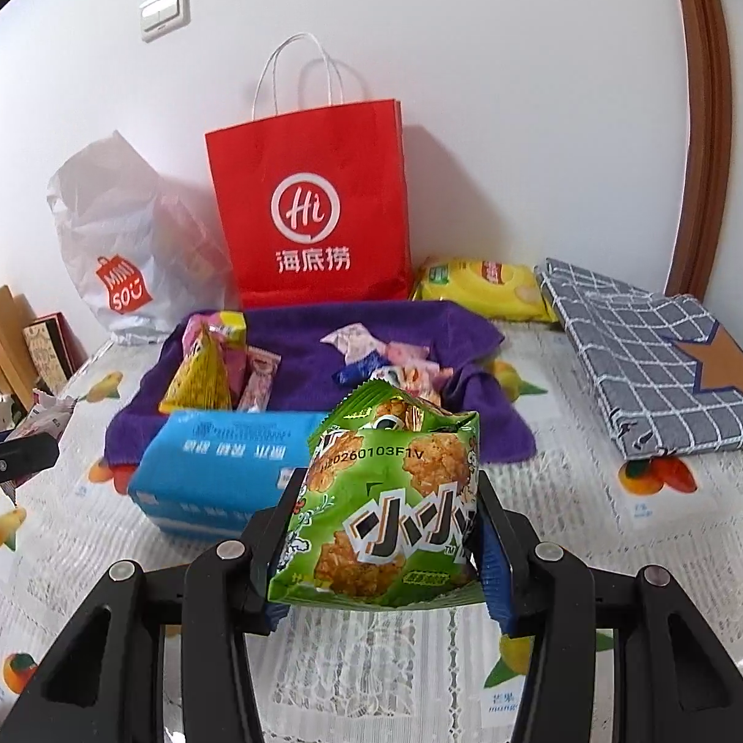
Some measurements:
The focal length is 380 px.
line length the checked fabric box seen at (676, 385) to the blue tissue pack seen at (210, 468) = 16.5 in
object width the green snack packet seen at (387, 498) = 1.7 in
closer to viewer the checked fabric box seen at (676, 385) vs the yellow packet seen at (489, 288) = the checked fabric box
